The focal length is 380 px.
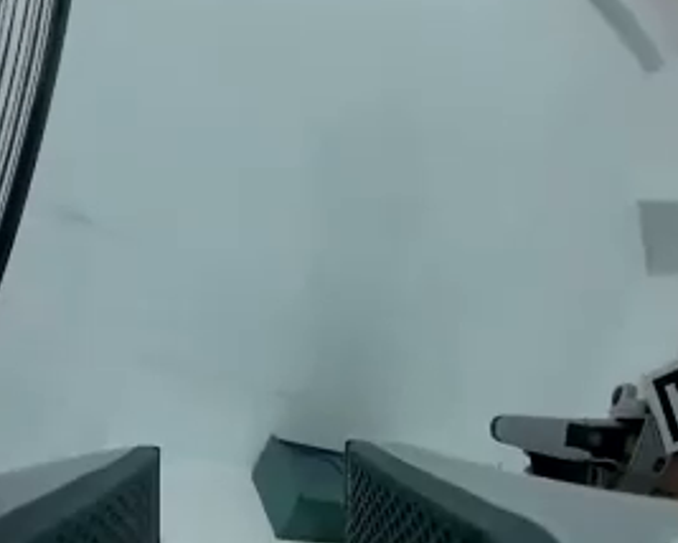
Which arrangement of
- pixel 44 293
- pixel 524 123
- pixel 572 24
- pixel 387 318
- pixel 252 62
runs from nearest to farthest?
1. pixel 44 293
2. pixel 252 62
3. pixel 387 318
4. pixel 524 123
5. pixel 572 24

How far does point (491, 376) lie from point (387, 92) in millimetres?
594

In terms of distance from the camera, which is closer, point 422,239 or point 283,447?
point 283,447

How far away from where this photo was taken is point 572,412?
0.957 meters

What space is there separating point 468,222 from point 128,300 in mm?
605

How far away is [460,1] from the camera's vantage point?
2.296 feet

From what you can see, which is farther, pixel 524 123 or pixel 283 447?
pixel 524 123

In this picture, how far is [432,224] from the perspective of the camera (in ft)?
2.252

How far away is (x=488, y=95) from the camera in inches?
29.01

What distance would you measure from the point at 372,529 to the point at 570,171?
99.5 centimetres

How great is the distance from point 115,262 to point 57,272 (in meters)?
0.083

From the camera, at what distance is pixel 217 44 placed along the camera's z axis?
49.4cm

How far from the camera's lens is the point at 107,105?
43.5 centimetres

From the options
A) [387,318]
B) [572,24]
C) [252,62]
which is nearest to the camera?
[252,62]

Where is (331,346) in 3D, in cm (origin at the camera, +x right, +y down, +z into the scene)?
(-1.1, 12.0, 61.3)

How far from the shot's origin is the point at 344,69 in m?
0.589

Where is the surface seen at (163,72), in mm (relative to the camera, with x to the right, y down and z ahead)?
(-242, -287, 465)

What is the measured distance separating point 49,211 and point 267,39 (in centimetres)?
41.7

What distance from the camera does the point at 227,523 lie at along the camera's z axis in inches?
16.49

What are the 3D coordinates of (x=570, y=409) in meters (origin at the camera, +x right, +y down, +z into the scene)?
(0.615, 0.362, 0.950)

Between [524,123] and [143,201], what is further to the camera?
[524,123]

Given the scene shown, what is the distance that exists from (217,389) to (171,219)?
25.9cm

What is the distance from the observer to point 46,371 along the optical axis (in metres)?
0.426
